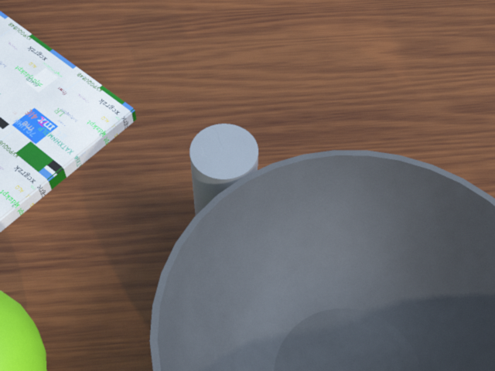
> Work out whether pixel <436, 282> or pixel <454, 59> is the more distant one.
pixel <454, 59>
> Depth reading at pixel <456, 165>?
430 millimetres
> How much farther into the scene does pixel <25, 20> lie than pixel <330, 344>?
122 millimetres
> Of pixel <313, 291> and pixel <479, 127>, is the latter farther from the camera?
yes
